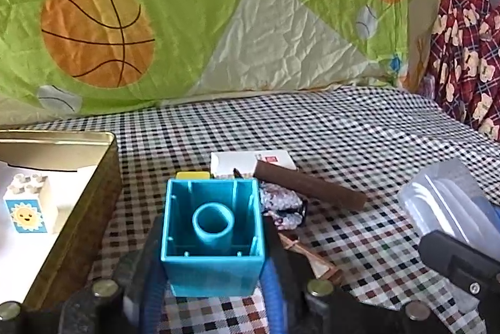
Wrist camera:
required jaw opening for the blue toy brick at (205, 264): 0.03 meters
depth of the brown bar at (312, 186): 0.26 meters
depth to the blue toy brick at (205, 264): 0.09 meters
